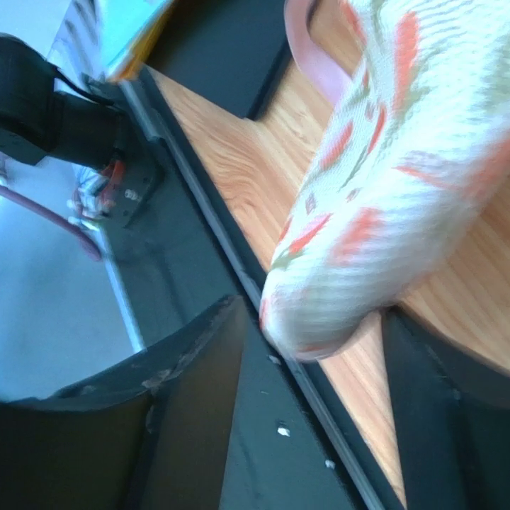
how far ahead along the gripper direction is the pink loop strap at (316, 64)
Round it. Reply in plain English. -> The approach-axis offset between the TCP and the pink loop strap at (316, 64) is 21 centimetres.
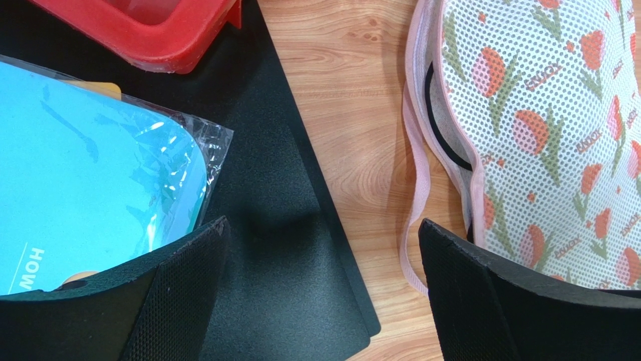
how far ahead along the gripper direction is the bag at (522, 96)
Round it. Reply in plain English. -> The approach-axis offset between the TCP and the bag at (522, 96) is 9 centimetres.
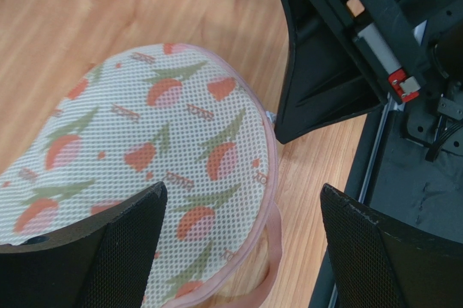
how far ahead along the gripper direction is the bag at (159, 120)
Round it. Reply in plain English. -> The approach-axis offset between the TCP and the bag at (159, 120) is 8 centimetres.
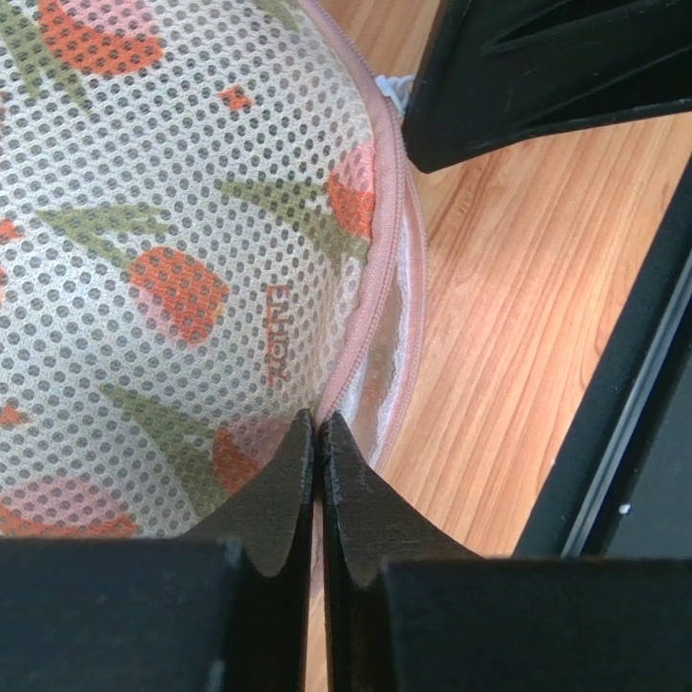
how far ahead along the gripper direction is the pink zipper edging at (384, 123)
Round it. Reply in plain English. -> The approach-axis offset between the TCP and the pink zipper edging at (384, 123) is 5 centimetres.
